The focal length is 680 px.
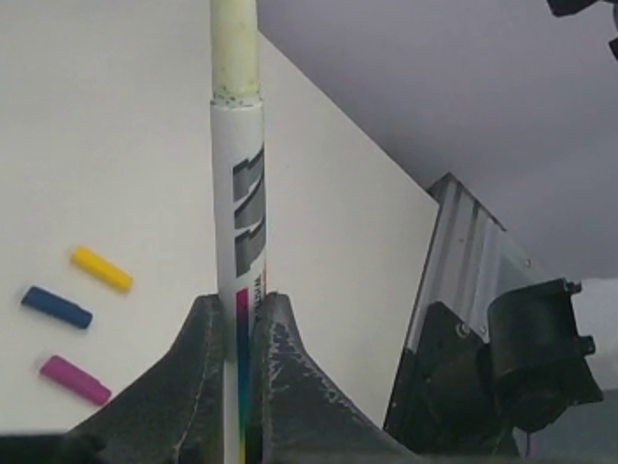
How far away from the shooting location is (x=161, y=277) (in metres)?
0.465

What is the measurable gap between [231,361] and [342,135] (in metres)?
0.594

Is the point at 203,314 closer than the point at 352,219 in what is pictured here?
Yes

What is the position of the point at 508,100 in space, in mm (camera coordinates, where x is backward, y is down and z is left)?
(-711, -137, -208)

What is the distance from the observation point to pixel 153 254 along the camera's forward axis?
1.540ft

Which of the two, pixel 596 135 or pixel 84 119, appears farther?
pixel 596 135

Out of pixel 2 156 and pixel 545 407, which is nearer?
pixel 2 156

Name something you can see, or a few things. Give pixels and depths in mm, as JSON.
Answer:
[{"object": "pen", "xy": [235, 144], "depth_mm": 124}]

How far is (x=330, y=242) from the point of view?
605 millimetres

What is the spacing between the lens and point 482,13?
66.3 centimetres

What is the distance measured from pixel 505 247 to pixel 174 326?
1.530 feet

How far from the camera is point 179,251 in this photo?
48.6 centimetres

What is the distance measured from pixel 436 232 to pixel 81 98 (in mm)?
397

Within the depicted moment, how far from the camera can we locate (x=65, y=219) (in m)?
0.435

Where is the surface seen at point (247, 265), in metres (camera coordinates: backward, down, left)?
(-0.135, 0.006, 0.012)

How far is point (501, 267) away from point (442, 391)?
0.261m

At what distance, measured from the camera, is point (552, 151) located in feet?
2.407

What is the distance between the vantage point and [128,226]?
46.6 centimetres
